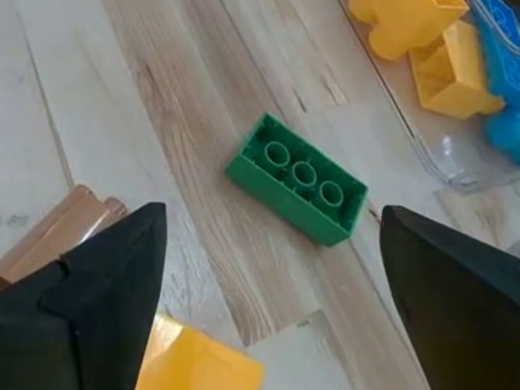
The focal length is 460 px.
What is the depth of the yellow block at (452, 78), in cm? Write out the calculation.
Real size ≈ 5.6 cm
Edges: (438, 41), (468, 118)
Size in pixels = √((468 - 438)² + (118 - 41)²) = 83 px
Depth = focal length · real size / size in pixels = 460 · 5.6 / 83 = 31.0 cm
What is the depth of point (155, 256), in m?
0.09
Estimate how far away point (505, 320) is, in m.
0.06
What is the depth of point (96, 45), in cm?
23.7
